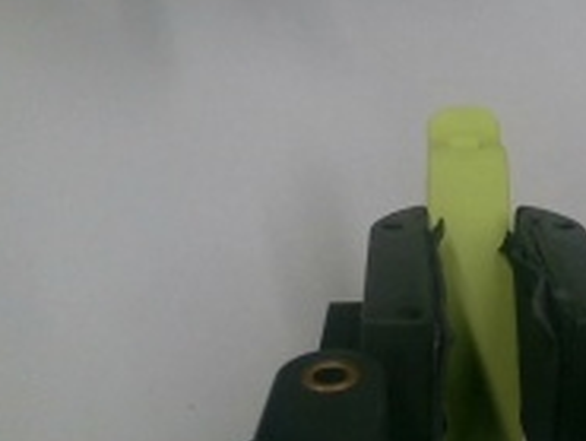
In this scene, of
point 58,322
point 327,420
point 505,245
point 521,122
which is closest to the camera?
point 327,420

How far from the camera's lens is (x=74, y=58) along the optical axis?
199 millimetres

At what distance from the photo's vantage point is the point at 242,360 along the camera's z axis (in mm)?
147

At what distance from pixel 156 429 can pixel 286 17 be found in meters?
0.122

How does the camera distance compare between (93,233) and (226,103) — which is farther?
(226,103)

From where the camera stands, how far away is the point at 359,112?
18.3 cm

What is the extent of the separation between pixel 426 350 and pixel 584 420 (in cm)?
2.0

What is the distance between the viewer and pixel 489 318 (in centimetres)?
9.2

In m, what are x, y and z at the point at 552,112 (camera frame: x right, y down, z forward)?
(0.071, -0.030, 0.180)

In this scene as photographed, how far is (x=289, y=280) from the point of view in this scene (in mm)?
157

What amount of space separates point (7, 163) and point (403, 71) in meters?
0.103

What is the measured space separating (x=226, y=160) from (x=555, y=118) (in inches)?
3.46

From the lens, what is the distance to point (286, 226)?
16.5cm

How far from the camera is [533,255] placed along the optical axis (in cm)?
8.9

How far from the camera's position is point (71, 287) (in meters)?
0.160

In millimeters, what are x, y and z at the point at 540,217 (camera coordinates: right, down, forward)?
(37, 0, 99)

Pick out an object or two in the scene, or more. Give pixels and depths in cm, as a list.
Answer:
- clip (473,271): 9.5 cm

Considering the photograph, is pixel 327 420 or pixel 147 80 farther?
pixel 147 80
